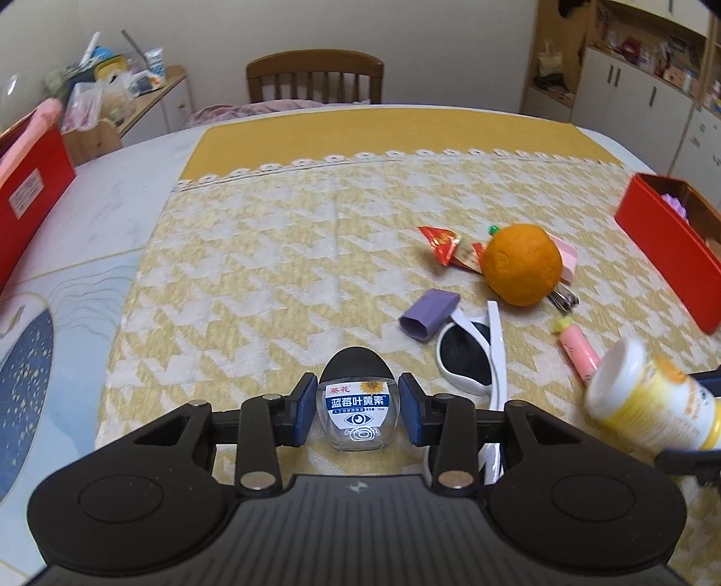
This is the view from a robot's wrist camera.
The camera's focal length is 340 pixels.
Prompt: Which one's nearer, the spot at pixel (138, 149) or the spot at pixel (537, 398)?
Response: the spot at pixel (537, 398)

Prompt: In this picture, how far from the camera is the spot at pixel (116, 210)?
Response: approx. 12.0 in

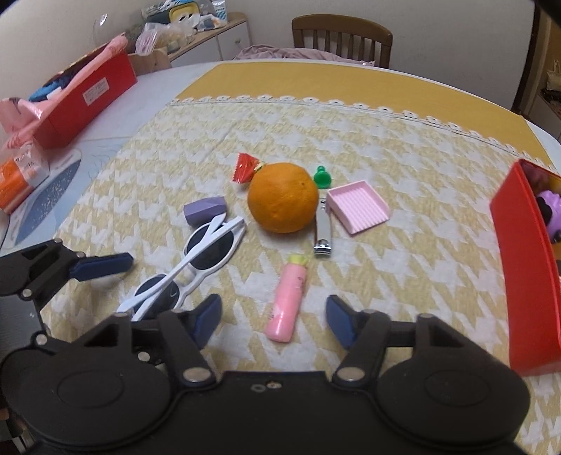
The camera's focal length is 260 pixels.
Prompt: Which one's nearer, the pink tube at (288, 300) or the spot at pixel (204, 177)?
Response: the pink tube at (288, 300)

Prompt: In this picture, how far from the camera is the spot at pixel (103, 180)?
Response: approx. 11.4 in

